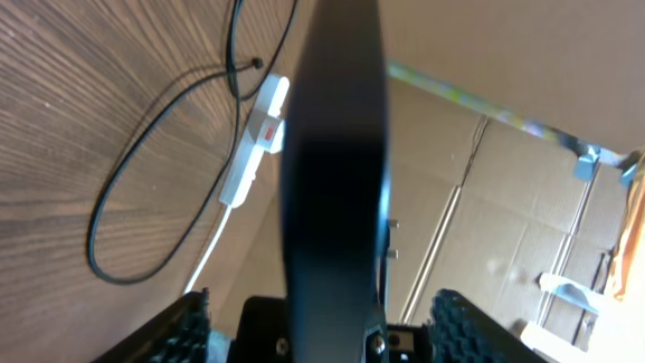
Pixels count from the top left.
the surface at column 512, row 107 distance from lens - 949 mm.
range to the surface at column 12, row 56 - 163 mm.
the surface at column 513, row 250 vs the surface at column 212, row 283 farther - The surface at column 513, row 250.
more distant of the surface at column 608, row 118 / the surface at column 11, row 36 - The surface at column 608, row 118.
